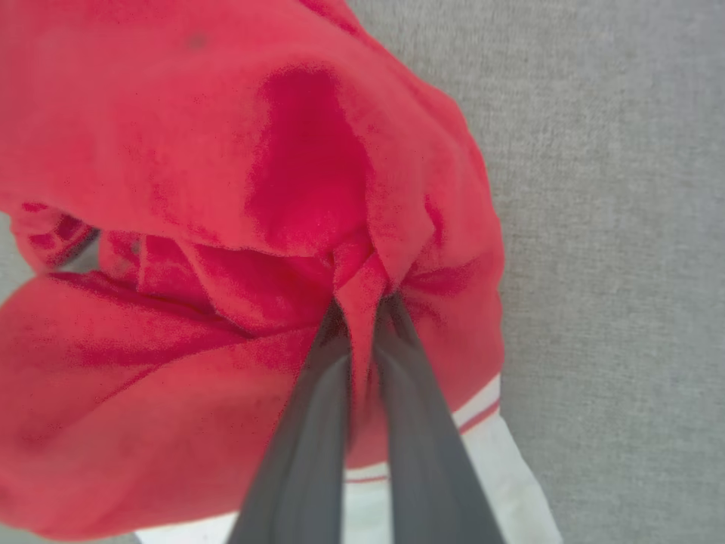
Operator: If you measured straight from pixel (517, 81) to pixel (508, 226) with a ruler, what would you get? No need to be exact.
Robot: I'd say 5 centimeters.
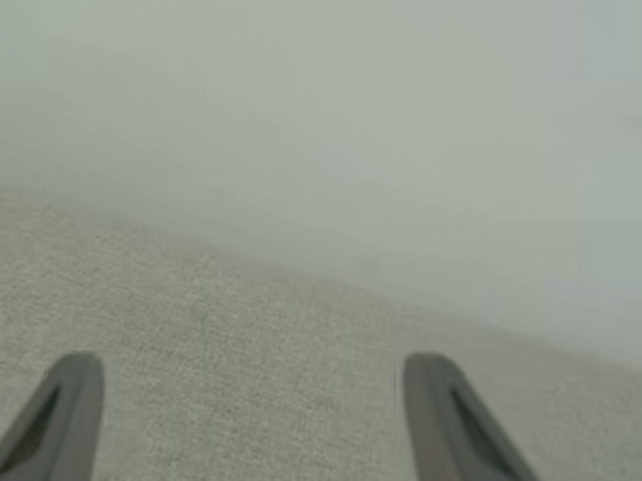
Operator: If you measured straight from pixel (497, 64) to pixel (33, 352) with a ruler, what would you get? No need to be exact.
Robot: I'd say 36 centimeters.
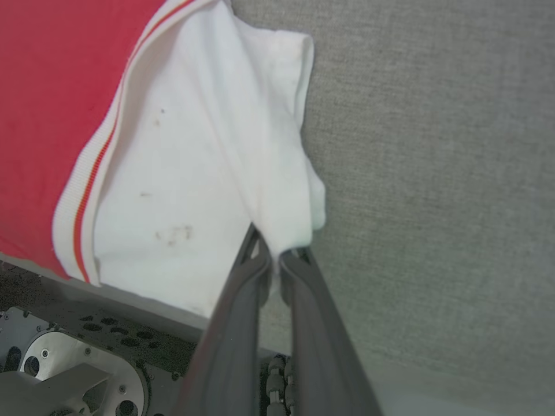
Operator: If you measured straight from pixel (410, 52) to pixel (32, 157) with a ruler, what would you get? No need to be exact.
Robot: I'd say 21 centimeters.
